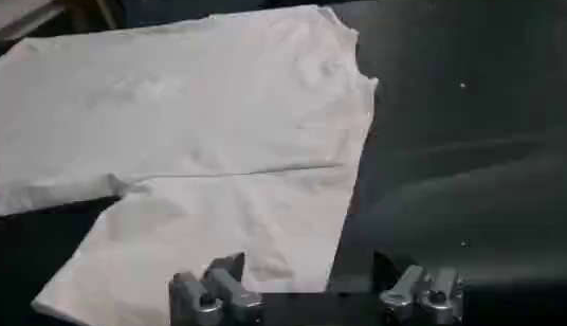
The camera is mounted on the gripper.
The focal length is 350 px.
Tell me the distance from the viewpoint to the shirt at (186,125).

38.3 cm

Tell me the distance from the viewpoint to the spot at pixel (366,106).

36.8 cm

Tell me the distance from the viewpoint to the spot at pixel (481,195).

25.9 cm

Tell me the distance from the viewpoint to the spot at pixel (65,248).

27.5 cm

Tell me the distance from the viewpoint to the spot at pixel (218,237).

24.3 cm

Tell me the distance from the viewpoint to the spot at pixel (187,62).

51.5 cm

